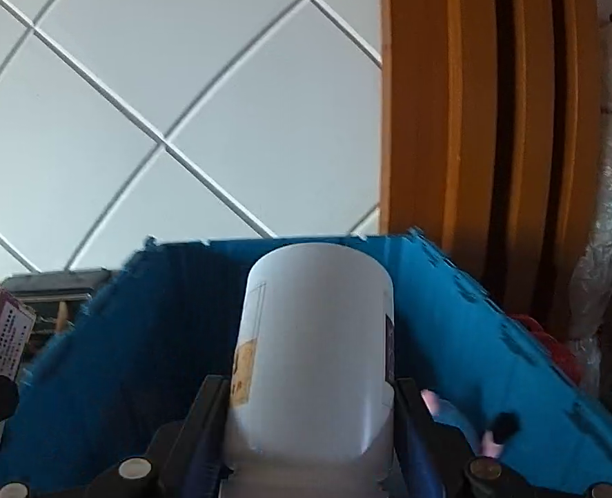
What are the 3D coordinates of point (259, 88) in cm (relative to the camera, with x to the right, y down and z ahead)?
(-9.1, -31.8, 79.5)

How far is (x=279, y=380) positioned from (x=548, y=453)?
0.246 m

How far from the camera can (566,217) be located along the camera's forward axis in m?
0.792

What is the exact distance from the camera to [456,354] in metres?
0.417

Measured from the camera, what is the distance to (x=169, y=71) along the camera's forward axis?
761mm

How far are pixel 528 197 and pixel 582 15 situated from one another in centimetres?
43.6

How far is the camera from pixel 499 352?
0.328m

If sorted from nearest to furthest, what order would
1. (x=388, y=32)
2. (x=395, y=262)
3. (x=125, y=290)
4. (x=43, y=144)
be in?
(x=125, y=290) → (x=395, y=262) → (x=388, y=32) → (x=43, y=144)

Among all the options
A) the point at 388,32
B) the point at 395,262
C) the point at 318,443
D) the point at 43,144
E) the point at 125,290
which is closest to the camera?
the point at 318,443

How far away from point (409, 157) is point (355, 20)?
0.311m

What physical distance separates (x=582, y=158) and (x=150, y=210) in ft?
3.023

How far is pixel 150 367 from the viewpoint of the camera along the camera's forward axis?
1.566ft

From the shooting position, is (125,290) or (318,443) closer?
(318,443)

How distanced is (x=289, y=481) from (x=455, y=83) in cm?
76.5

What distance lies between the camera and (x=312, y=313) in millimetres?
113

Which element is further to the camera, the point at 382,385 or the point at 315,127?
the point at 315,127

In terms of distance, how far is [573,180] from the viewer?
0.766 meters

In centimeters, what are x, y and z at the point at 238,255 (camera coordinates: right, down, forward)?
(-9.8, 0.9, 61.3)

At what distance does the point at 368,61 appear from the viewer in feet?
2.632

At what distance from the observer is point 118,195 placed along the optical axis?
0.817 m

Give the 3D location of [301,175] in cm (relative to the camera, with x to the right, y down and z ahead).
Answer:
(-0.8, -15.0, 85.5)

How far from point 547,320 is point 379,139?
0.568 metres

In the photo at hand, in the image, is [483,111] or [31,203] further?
[31,203]
